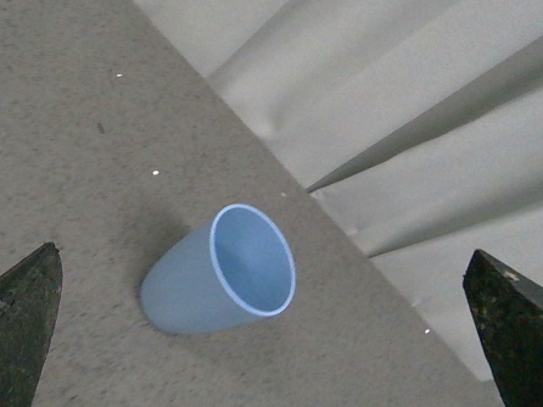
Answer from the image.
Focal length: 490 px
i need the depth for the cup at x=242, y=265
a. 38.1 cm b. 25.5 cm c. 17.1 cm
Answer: a. 38.1 cm
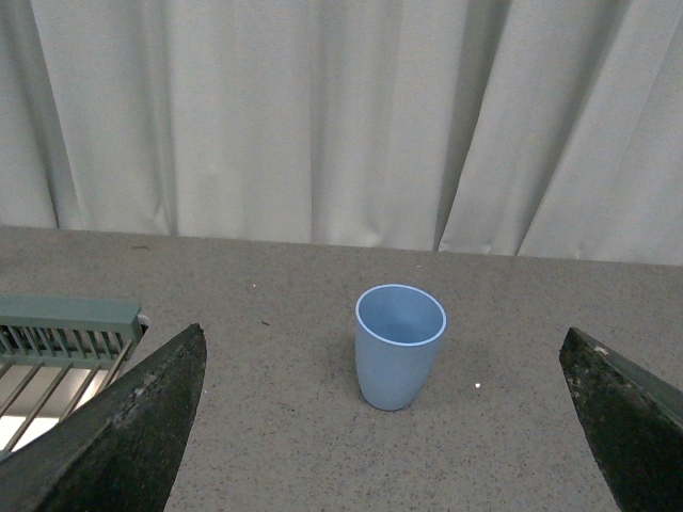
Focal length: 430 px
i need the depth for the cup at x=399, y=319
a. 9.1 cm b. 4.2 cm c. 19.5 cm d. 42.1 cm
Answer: d. 42.1 cm
